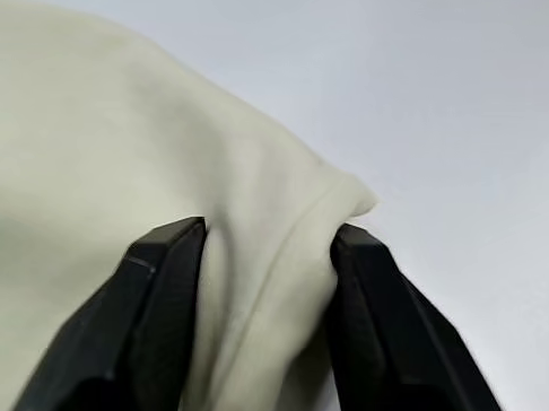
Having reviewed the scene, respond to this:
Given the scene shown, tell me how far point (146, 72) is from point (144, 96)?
0.013 m

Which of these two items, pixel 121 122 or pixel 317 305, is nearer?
pixel 317 305

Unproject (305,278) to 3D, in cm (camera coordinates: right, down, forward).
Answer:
(0.6, 1.5, 7.2)

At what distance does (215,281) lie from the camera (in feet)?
0.255

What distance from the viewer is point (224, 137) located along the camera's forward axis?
0.353 ft

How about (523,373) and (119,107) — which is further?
(119,107)

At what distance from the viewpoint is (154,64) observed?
0.131 metres

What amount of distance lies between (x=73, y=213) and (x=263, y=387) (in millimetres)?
71

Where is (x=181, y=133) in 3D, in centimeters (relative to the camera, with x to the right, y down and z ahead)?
(-3.1, -2.4, 11.2)

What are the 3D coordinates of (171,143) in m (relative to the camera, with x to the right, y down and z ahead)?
(-0.034, -0.020, 0.111)

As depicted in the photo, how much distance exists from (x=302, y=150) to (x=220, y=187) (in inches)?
1.05

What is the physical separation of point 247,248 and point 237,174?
0.026 meters

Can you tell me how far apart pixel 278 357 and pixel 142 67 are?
0.384 feet

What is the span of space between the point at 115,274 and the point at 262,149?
0.056 meters

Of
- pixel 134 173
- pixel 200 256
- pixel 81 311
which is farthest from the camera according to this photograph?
pixel 134 173

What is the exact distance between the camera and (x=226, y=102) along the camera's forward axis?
0.387ft

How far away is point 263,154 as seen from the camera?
0.333 feet

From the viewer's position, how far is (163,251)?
0.066 m

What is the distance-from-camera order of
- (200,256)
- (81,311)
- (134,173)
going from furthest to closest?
(134,173) > (200,256) > (81,311)

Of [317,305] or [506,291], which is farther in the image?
[506,291]

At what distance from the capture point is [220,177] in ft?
0.325

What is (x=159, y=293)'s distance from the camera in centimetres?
6.2

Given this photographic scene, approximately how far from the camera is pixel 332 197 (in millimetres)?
89
